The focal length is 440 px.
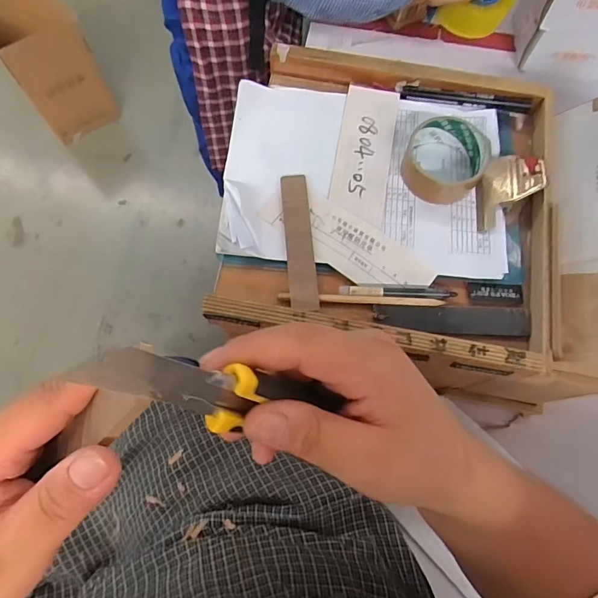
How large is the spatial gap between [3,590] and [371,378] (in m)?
0.16

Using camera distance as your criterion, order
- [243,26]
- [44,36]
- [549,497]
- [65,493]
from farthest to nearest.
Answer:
[44,36]
[243,26]
[549,497]
[65,493]

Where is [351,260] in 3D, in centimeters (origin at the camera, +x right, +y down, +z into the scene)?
(5.3, -3.9, 44.8)

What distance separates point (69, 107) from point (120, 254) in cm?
57.1

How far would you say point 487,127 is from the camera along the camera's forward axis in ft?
1.67

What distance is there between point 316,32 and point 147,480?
0.89 meters

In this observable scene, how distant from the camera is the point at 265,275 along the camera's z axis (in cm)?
45.0

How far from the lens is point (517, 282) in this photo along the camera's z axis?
0.45 meters

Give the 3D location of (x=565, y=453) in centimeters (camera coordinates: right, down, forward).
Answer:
(52.3, 30.3, 85.6)

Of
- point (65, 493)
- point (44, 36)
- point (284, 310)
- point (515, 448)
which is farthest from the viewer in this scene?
point (44, 36)

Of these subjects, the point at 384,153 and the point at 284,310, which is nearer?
the point at 284,310

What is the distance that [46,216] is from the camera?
158.0 cm

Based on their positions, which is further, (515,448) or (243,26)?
(515,448)

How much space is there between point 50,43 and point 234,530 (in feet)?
5.40

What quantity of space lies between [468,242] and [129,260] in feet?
4.36

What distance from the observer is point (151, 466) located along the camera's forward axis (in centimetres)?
50.7

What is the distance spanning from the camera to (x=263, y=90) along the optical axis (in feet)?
1.66

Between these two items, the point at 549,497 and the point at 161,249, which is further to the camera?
the point at 161,249

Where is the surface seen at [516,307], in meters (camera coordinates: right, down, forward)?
(0.220, 0.009, 0.441)

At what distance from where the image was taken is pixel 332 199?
47.0 centimetres

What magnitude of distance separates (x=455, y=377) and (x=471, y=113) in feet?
1.11

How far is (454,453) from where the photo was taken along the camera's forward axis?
0.21 m

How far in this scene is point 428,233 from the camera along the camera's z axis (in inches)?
18.09
